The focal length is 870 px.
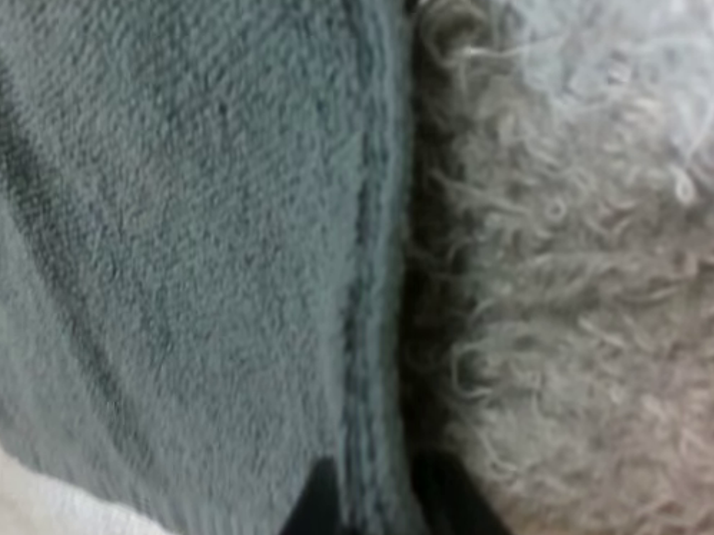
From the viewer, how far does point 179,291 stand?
0.576 feet

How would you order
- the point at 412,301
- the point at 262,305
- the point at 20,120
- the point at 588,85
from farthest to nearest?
1. the point at 20,120
2. the point at 262,305
3. the point at 412,301
4. the point at 588,85

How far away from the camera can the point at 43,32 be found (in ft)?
0.567

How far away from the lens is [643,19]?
87 millimetres

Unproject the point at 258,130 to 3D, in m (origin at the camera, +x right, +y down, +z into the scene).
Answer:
(-0.015, -0.021, 0.135)

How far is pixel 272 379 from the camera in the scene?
16.1 cm

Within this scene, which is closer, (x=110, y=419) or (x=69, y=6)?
(x=69, y=6)

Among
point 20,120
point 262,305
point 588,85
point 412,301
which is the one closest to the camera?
point 588,85

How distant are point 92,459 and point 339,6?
0.644 ft

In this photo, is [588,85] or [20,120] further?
[20,120]

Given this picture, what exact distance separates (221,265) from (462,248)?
0.199 ft

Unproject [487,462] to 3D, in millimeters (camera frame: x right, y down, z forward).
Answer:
(19, 28, 124)

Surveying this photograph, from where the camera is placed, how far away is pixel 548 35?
3.75 inches

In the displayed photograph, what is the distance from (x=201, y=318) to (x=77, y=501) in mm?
165

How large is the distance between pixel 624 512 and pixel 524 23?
63mm

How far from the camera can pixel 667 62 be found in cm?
8.7

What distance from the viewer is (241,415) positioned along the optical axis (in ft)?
0.580

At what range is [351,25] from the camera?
111 mm

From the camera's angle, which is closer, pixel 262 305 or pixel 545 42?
pixel 545 42

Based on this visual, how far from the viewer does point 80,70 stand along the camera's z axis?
167mm

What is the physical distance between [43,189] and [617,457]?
15.0 centimetres

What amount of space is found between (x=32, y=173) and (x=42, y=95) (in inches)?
1.17

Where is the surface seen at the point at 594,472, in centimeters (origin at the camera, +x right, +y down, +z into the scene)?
(3.1, 2.7, 11.4)
